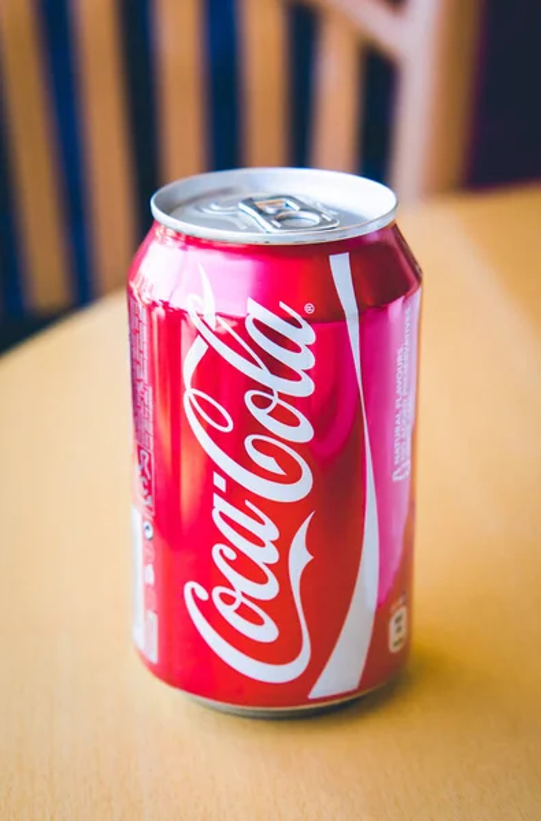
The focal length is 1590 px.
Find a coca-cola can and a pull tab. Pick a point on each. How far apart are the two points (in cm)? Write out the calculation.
Coca-cola can: at (275, 439), depth ~ 33.4 cm
Pull tab: at (286, 214), depth ~ 35.0 cm
Gap across the image ~ 5.0 cm
Depth gap = 35.0 - 33.4 = 1.6 cm
Straight-line distance = sqrt(gap across the image**2 + depth gap**2) = sqrt(5.0**2 + 1.6**2) = 5.2 cm
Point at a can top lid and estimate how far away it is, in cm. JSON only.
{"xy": [274, 204], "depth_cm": 35.6}
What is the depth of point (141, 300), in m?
0.343
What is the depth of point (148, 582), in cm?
36.3
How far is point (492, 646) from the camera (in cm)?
39.0
